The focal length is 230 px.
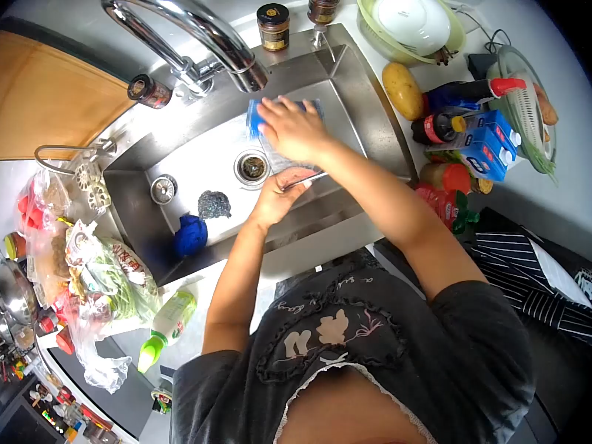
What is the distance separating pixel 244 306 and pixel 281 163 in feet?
0.798

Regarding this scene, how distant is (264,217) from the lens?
1.220ft

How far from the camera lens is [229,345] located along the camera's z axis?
29.4 cm

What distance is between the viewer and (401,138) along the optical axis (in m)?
0.463

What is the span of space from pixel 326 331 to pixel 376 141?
48.8 cm

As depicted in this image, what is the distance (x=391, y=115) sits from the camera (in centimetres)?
44.8

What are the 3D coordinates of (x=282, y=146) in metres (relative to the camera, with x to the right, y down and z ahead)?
(-0.018, -0.112, 0.321)

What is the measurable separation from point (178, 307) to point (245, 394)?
34.5cm

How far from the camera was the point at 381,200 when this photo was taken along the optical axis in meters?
0.290

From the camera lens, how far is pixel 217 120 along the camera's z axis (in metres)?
0.555

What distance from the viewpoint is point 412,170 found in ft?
1.542

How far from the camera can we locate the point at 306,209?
617mm

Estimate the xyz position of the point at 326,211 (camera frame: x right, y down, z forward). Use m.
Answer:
(0.080, -0.027, 0.588)

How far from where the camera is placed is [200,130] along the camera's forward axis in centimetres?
53.8

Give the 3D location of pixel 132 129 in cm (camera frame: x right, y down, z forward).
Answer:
(-39.1, -23.5, 41.7)
